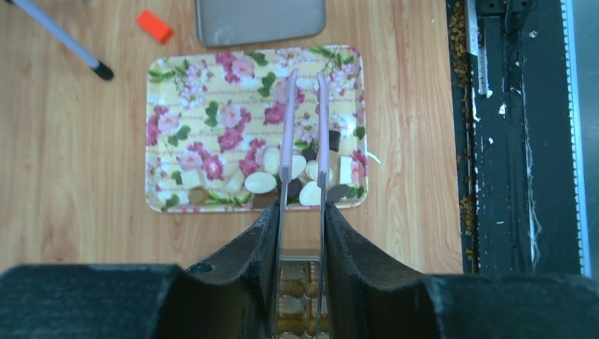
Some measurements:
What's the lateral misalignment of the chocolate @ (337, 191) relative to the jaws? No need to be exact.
right by 4 cm

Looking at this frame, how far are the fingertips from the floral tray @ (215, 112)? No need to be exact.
about 31 cm

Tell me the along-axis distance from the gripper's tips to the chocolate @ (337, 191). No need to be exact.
about 14 cm

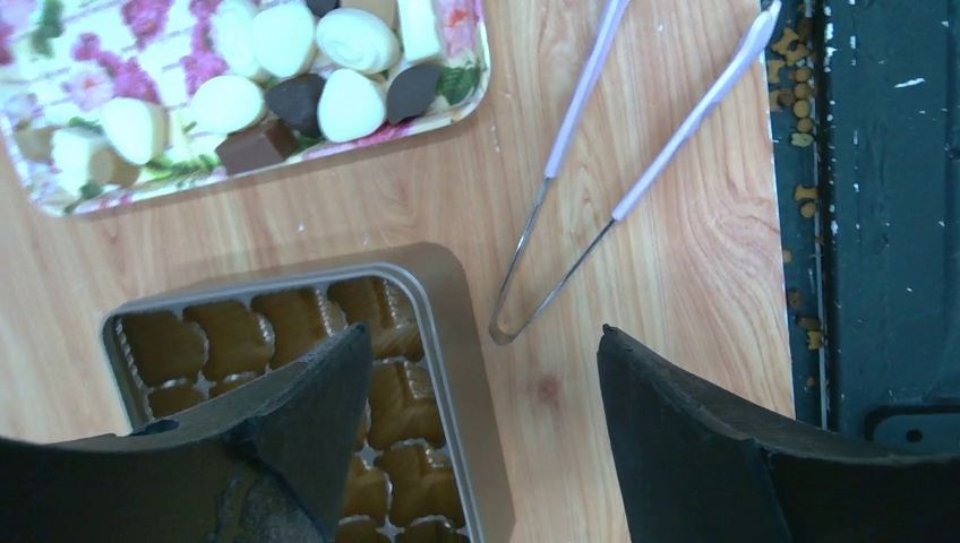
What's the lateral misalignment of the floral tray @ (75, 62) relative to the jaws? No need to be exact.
left by 24 cm

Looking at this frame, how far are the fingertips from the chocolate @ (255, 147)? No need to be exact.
about 17 cm

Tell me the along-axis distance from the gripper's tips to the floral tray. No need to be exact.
about 19 cm

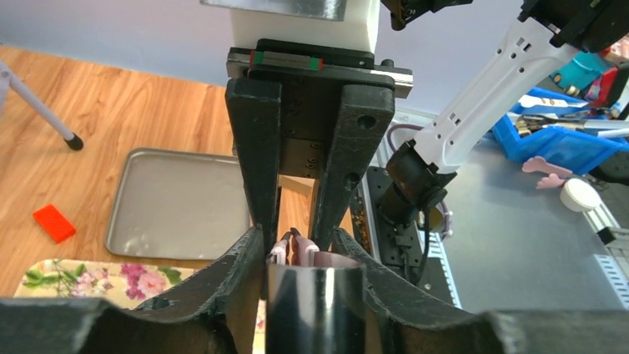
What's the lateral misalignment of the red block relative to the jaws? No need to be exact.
left by 30 cm

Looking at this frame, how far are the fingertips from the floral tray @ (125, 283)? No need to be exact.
about 36 cm

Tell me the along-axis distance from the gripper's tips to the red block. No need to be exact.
about 16 cm

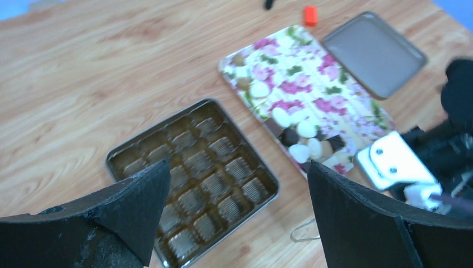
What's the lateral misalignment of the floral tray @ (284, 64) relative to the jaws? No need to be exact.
right by 9 cm

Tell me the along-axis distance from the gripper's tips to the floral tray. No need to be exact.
about 34 cm

